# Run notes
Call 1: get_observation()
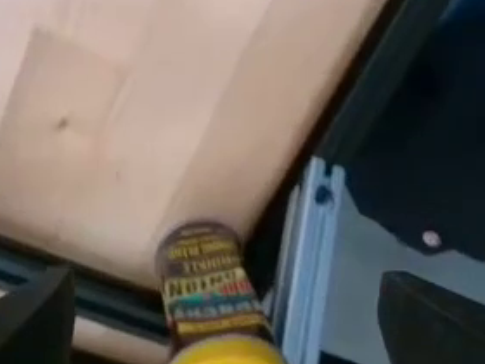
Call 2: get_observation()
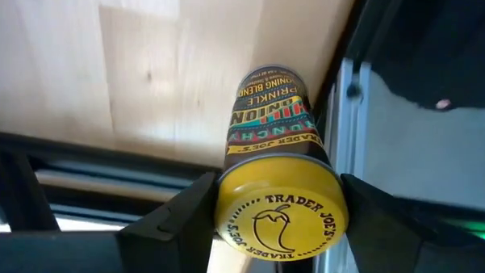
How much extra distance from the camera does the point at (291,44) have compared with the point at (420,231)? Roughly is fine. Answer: 105 millimeters
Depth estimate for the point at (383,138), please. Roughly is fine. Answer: 200 millimeters
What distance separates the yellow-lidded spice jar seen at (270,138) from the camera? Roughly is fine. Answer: 103 millimeters
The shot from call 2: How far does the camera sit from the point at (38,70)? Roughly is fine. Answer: 178 millimeters
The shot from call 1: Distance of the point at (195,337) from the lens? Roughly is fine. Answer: 216 millimeters
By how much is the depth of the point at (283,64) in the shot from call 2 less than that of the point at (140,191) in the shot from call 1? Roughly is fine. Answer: 118 millimeters
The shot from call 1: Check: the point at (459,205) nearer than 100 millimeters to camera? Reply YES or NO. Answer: NO
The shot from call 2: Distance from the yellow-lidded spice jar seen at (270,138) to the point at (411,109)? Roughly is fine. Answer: 140 millimeters
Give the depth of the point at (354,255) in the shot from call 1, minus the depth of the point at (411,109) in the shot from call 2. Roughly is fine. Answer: 141 millimeters
